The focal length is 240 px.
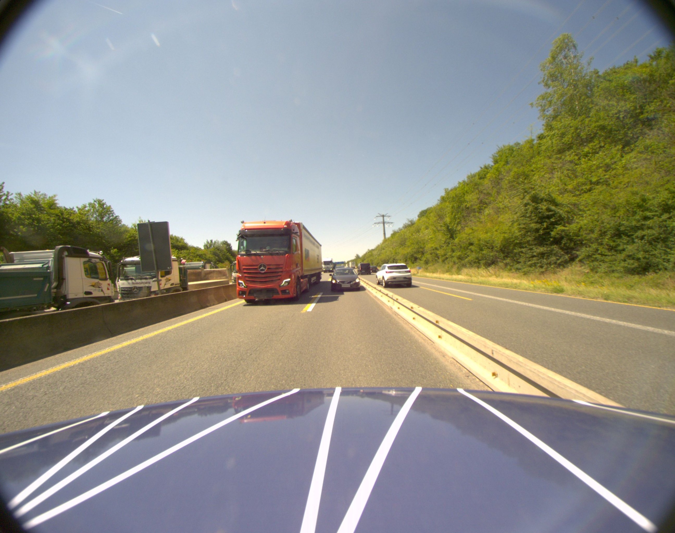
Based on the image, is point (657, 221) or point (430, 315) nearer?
point (430, 315)

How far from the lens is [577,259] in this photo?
1397 cm

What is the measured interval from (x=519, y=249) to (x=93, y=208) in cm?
4992

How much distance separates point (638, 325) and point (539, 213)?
36.2ft

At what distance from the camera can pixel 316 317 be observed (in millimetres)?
7738

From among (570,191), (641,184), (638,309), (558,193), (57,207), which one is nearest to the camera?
(638,309)

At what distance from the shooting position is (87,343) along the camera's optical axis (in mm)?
5471

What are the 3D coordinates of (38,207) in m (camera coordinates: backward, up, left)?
(-27.32, 7.08, 34.59)

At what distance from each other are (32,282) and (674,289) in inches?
864

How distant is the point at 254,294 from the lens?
10115 mm

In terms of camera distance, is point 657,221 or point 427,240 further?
point 427,240

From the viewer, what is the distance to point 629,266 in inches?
412

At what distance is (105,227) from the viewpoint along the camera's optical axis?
32.1 m

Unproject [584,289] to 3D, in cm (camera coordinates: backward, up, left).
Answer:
(-998, -83, -1035)

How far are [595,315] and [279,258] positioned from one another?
10.4 metres

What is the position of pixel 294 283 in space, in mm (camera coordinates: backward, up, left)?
(-10486, -635, 1963)

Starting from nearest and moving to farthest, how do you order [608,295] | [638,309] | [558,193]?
[638,309], [608,295], [558,193]

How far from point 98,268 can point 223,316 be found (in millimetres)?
6293

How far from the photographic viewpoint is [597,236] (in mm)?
11841

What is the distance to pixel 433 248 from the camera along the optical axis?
1263 inches

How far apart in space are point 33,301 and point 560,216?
24.2 m

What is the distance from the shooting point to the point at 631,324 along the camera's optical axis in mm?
5705
